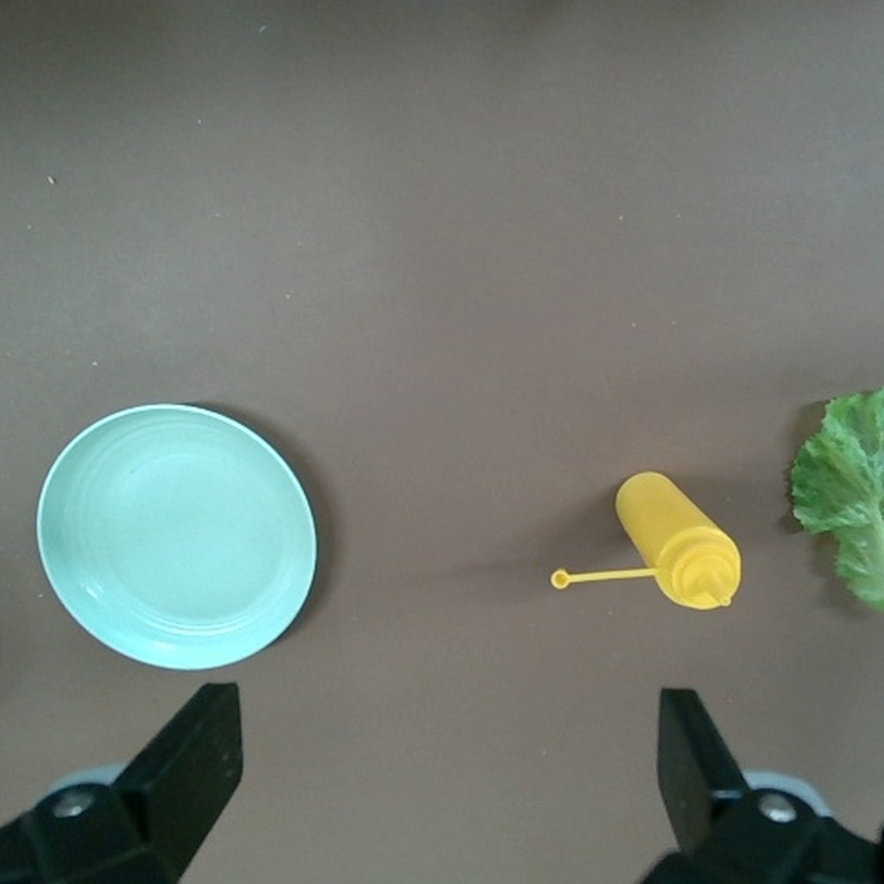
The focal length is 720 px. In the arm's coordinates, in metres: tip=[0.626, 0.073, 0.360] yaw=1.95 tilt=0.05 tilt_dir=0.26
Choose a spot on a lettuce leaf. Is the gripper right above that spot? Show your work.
Lettuce leaf: at (870, 470)
Where the gripper would land: (486, 446)
Error right in the image ≈ 0.275 m
Error up in the image ≈ -0.016 m
Image right, in the arm's axes = (cos(yaw), sin(yaw)) = (cos(1.95), sin(1.95)) = (-0.370, 0.929)
Image up, in the arm's axes = (-sin(yaw), cos(yaw)) = (-0.929, -0.370)
Move = error right · image right + error up · image up = 0.275 · (-0.370, 0.929) + (-0.016) · (-0.929, -0.370) = (-0.087, 0.261) m
Goal = tip + move = (0.626, 0.073) + (-0.087, 0.261) = (0.539, 0.334) m
Distance to move = √((-0.087)² + 0.261²) = 0.275 m
Lined up (within 0.02 m)? 0.275 ≥ 0.02, so no
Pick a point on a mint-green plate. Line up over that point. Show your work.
Mint-green plate: at (174, 520)
Where the gripper would land: (486, 446)
Error right in the image ≈ -0.232 m
Error up in the image ≈ -0.052 m
Image right, in the arm's axes = (cos(yaw), sin(yaw)) = (cos(1.95), sin(1.95)) = (-0.370, 0.929)
Image up, in the arm's axes = (-sin(yaw), cos(yaw)) = (-0.929, -0.370)
Move = error right · image right + error up · image up = -0.232 · (-0.370, 0.929) + (-0.052) · (-0.929, -0.370) = (0.134, -0.196) m
Goal = tip + move = (0.626, 0.073) + (0.134, -0.196) = (0.760, -0.123) m
Distance to move = √(0.134² + (-0.196)²) = 0.237 m
Lined up before moving (within 0.02 m)? 0.237 ≥ 0.02, so no
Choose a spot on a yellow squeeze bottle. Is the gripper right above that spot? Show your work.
Yellow squeeze bottle: at (693, 560)
Where the gripper would land: (486, 446)
Error right in the image ≈ 0.115 m
Error up in the image ≈ -0.039 m
Image right, in the arm's axes = (cos(yaw), sin(yaw)) = (cos(1.95), sin(1.95)) = (-0.370, 0.929)
Image up, in the arm's axes = (-sin(yaw), cos(yaw)) = (-0.929, -0.370)
Move = error right · image right + error up · image up = 0.115 · (-0.370, 0.929) + (-0.039) · (-0.929, -0.370) = (-0.006, 0.121) m
Goal = tip + move = (0.626, 0.073) + (-0.006, 0.121) = (0.620, 0.194) m
Distance to move = √((-0.006)² + 0.121²) = 0.121 m
Lined up (within 0.02 m)? 0.121 ≥ 0.02, so no
